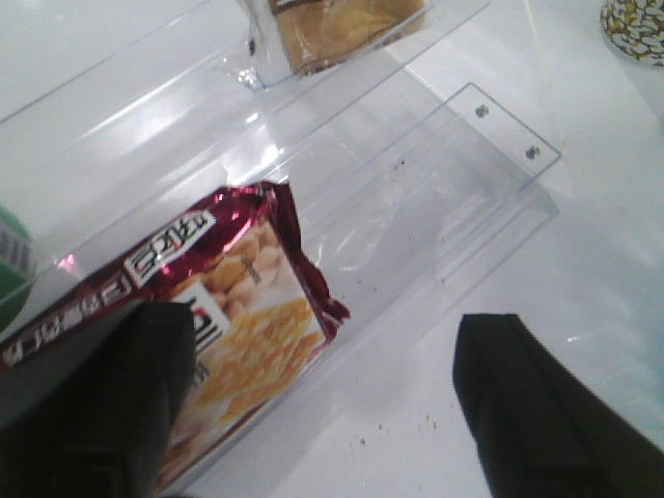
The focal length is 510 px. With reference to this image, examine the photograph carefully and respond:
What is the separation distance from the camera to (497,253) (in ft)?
1.077

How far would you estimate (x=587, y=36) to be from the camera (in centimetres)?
40.4

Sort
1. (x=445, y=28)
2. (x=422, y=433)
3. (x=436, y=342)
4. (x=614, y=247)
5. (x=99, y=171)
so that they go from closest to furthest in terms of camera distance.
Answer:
1. (x=422, y=433)
2. (x=436, y=342)
3. (x=614, y=247)
4. (x=99, y=171)
5. (x=445, y=28)

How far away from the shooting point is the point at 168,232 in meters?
0.205

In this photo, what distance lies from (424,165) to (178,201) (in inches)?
6.76

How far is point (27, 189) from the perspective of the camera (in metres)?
0.356

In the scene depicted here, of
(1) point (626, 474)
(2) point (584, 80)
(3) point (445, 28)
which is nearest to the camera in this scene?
(1) point (626, 474)

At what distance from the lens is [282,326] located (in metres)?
0.245

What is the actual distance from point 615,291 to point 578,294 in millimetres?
23

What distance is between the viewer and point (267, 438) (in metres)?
0.283

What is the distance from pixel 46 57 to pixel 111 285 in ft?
0.974

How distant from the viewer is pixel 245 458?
280 millimetres

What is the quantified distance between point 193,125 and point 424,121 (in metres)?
0.170

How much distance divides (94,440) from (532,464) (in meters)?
0.060

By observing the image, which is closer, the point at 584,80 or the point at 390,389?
the point at 390,389

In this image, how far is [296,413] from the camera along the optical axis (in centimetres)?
28.9

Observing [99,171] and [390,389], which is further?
[99,171]

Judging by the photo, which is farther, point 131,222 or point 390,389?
point 131,222

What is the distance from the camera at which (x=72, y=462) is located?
0.226ft

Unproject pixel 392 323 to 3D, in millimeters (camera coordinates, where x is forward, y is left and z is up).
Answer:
(310, -36, -59)

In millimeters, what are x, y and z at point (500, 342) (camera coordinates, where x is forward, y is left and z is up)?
(99, -32, -23)

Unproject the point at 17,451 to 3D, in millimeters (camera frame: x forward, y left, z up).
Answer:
(63, 39, -28)

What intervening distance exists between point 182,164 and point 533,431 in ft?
1.067
